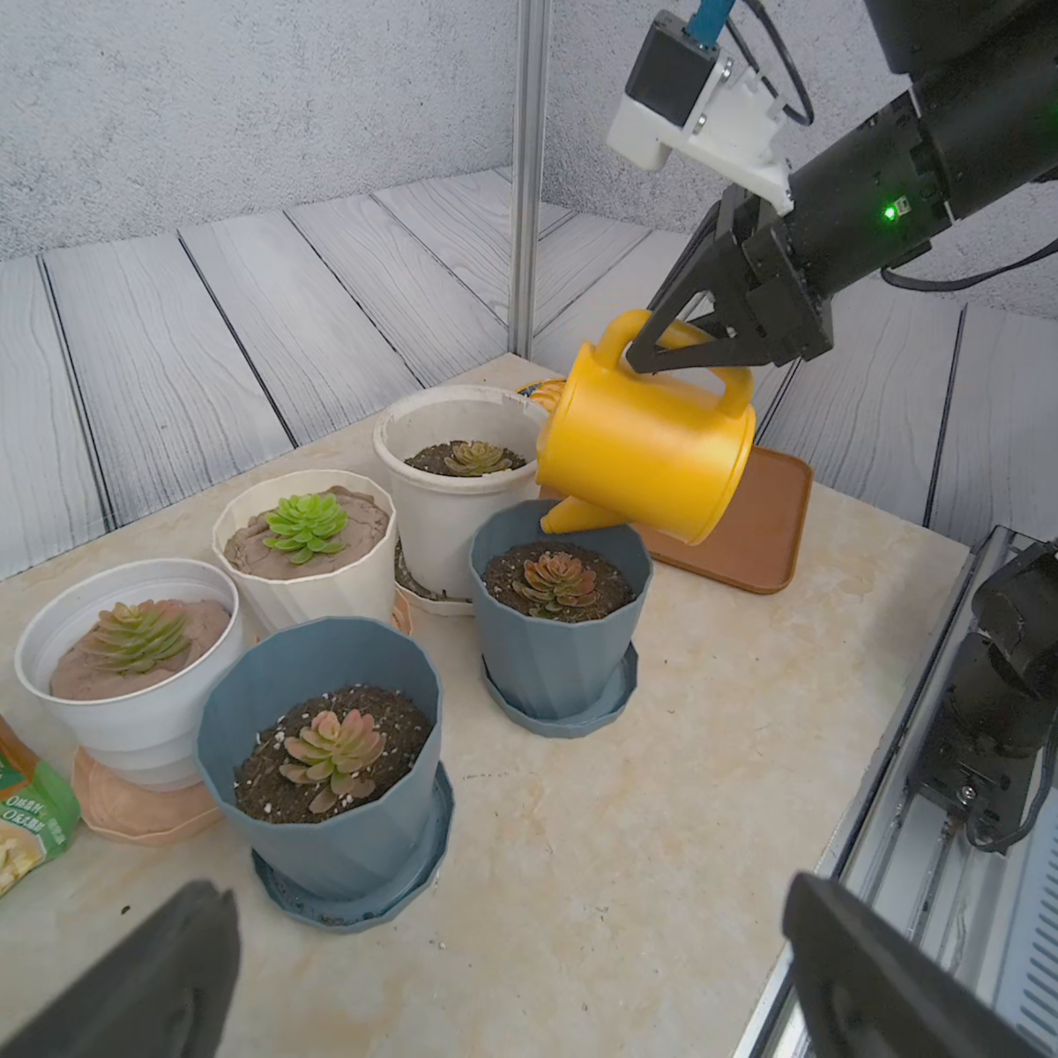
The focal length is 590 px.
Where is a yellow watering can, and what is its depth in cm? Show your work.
Location: (643, 458)
Opposite edges: (553, 403), (739, 480)
Apparent size = √((739 − 553)² + (480 − 403)²) = 201 px
Actual size ≈ 11.9 cm
Depth = focal length × actual size / apparent size = 590 × 11.9 / 201 = 34.9 cm
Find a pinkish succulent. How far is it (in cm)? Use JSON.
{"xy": [555, 580], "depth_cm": 44.6}
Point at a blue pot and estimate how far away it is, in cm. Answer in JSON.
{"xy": [560, 641], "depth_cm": 40.2}
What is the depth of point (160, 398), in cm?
64.0
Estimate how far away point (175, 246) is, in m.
0.60
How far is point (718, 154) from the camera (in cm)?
26.1
